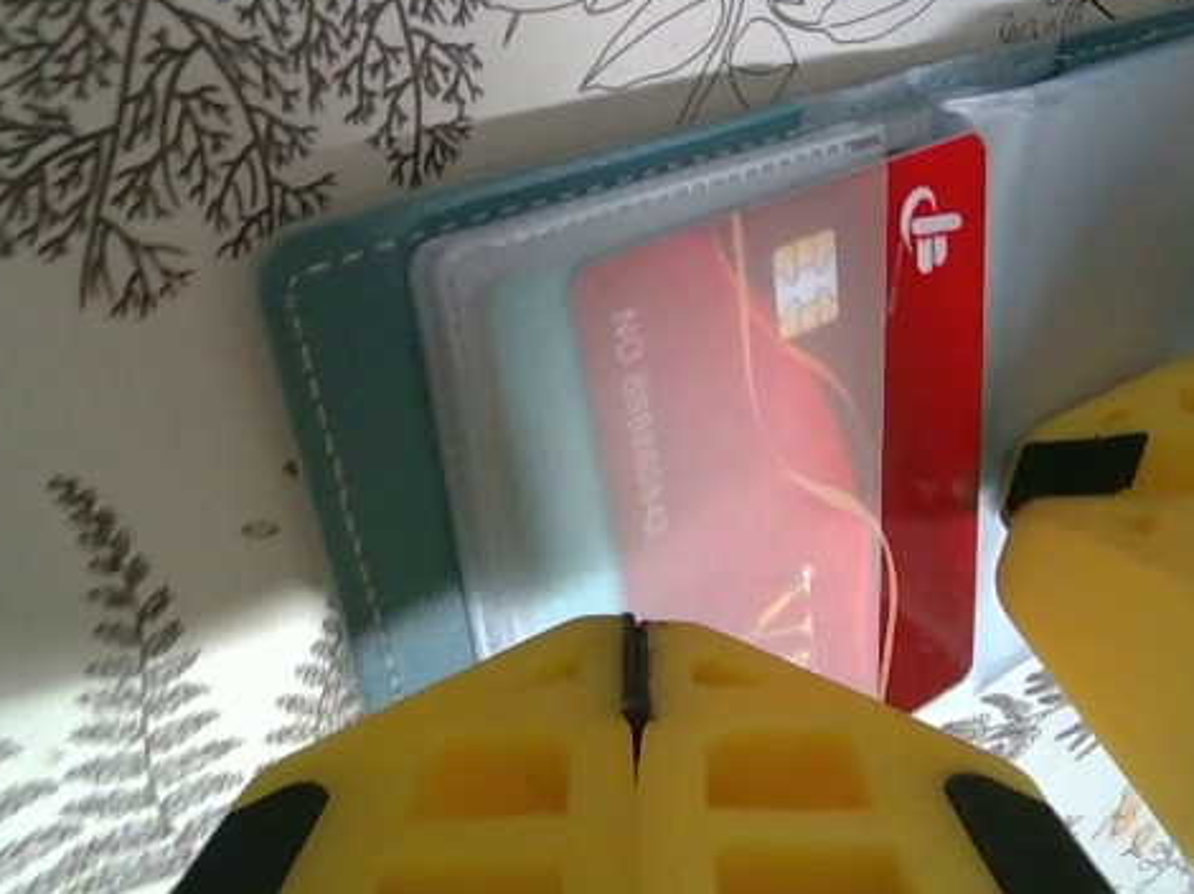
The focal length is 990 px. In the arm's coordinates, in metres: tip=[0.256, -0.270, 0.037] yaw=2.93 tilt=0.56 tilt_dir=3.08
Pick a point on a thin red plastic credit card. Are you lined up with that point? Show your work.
Thin red plastic credit card: pixel (760, 435)
Where the gripper would land: (558, 586)
Error right in the picture ≈ 0.025 m
Error up in the picture ≈ 0.013 m
Picture right, in the arm's axes = (cos(yaw), sin(yaw)) = (cos(2.93), sin(2.93)) = (-0.978, 0.210)
Picture up, in the arm's axes = (-sin(yaw), cos(yaw)) = (-0.210, -0.978)
Move = error right × picture right + error up × picture up = 0.025 × (-0.978, 0.210) + 0.013 × (-0.210, -0.978) = (-0.027, -0.007) m
Target = tip + move = (0.256, -0.270) + (-0.027, -0.007) = (0.229, -0.277) m
Distance to move = √((-0.027)² + (-0.007)²) = 0.028 m
Lined up (within 0.02 m)? 0.028 ≥ 0.02, so no
